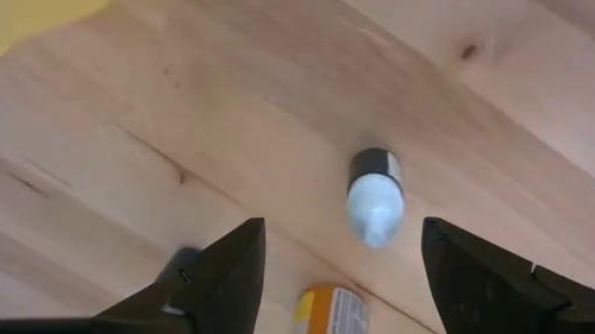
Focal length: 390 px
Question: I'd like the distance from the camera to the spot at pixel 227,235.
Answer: 9.2 cm from the camera.

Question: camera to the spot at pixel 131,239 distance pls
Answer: I'd say 18.4 cm.

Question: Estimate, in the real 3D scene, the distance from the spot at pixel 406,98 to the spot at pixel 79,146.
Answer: That's roughly 13.7 cm.

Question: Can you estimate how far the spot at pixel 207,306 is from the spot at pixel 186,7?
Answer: 11.1 cm

